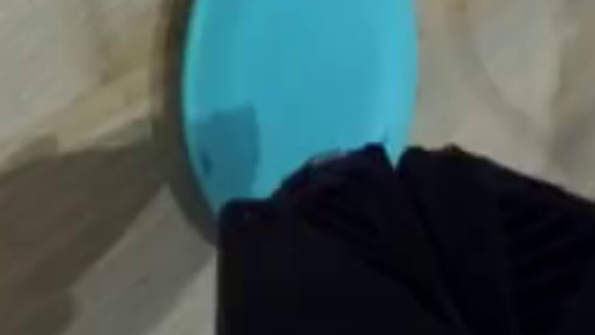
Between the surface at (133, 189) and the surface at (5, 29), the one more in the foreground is the surface at (5, 29).
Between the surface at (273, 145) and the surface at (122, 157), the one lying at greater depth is the surface at (273, 145).
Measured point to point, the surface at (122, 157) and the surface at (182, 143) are 2 centimetres apart.
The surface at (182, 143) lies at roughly 22 centimetres from the camera.
